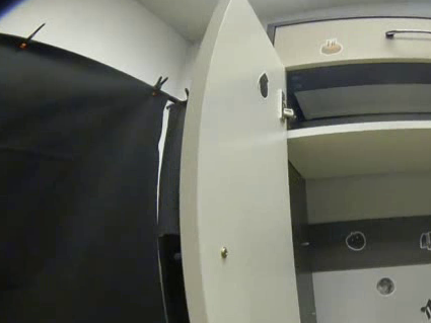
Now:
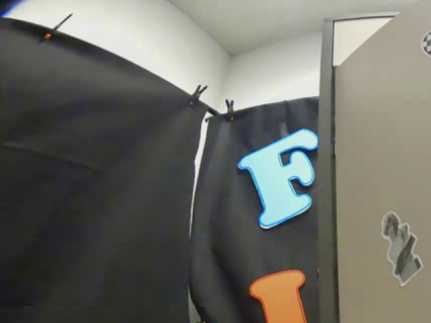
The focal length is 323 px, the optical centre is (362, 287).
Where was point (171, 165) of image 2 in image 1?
[139, 153]
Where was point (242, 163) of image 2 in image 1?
hidden
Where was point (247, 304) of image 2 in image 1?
hidden
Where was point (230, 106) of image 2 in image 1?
[189, 94]
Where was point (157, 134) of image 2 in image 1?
[125, 124]
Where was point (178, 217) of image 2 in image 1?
[147, 199]
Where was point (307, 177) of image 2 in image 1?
hidden
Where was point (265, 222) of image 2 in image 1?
hidden
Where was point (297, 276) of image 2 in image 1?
hidden
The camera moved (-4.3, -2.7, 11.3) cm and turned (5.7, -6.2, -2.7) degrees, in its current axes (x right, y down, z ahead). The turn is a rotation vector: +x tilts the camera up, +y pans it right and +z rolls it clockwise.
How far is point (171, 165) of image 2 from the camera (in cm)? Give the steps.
Match in image 1: (139, 153)
Lens distortion: too large to triangulate
Depth ≈ 76.6 cm
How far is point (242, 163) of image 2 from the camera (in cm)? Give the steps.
Match in image 1: hidden, so can't triangulate
Depth ≈ 92.5 cm
